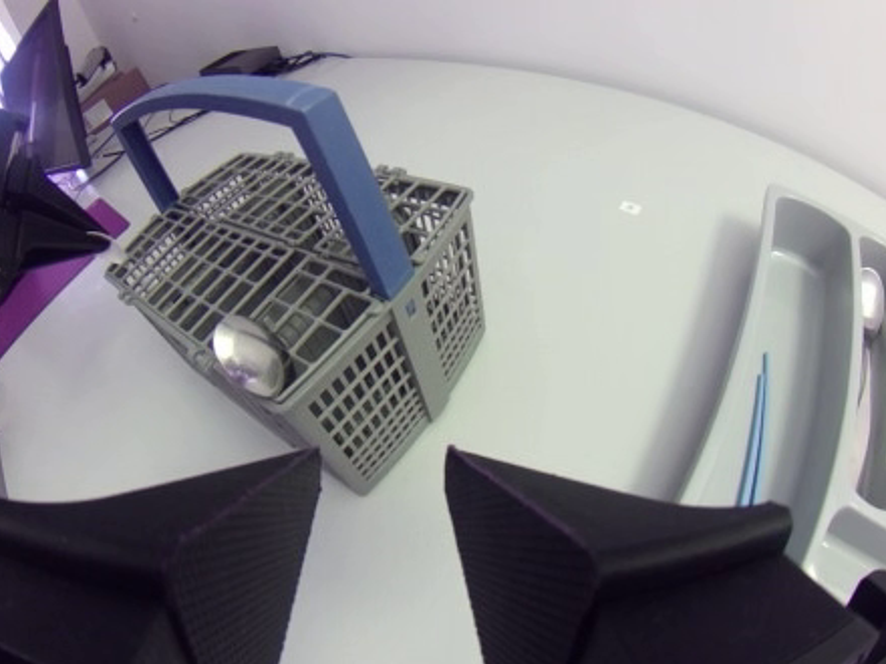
**Question:** In this image, which is closer: the spoon located at (x=248, y=349) or the basket?
**Answer:** spoon

**Question:** How long is the spoon located at (x=248, y=349) physically (inches)? Leave out the unit.
**Answer:** 1.4

